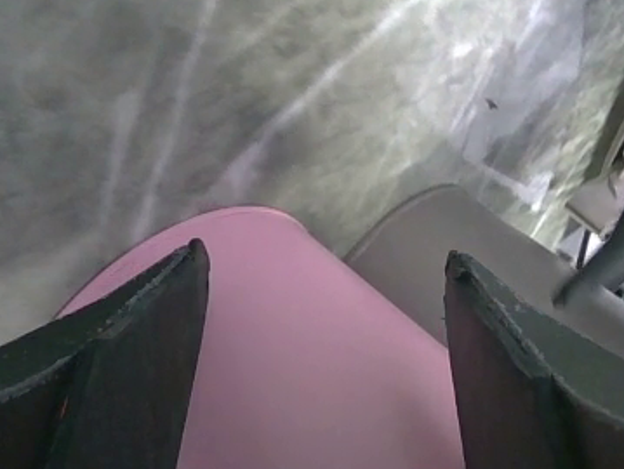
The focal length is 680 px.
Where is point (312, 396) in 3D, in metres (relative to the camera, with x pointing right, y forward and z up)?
(0.000, 0.153, -0.035)

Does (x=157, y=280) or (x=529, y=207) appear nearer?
(x=157, y=280)

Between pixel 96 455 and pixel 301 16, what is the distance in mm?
113

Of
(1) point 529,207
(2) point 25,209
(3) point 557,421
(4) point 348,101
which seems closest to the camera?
(3) point 557,421

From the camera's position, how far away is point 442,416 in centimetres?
14.9

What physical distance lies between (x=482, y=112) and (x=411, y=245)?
0.203 feet

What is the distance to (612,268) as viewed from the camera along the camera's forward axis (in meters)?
0.197

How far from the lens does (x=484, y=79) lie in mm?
246

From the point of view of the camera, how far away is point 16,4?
0.118 metres

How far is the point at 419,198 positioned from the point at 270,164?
88 millimetres

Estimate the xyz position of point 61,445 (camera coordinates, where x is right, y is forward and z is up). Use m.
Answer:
(-0.029, 0.081, -0.024)

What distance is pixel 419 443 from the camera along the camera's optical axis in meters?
0.144

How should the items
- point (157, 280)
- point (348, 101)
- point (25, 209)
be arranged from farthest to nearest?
point (348, 101) → point (25, 209) → point (157, 280)

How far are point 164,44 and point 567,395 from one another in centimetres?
10.8

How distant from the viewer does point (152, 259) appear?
174 mm

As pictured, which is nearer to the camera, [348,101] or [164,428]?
[164,428]

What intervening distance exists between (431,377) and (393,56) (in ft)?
0.316

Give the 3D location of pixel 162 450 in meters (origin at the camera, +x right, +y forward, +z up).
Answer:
(-0.026, 0.122, -0.037)

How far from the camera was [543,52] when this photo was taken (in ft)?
0.876

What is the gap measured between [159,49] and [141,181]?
0.034m

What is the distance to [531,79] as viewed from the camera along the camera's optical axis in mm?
273

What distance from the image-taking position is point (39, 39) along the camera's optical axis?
124 millimetres

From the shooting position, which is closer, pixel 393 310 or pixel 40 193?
pixel 40 193
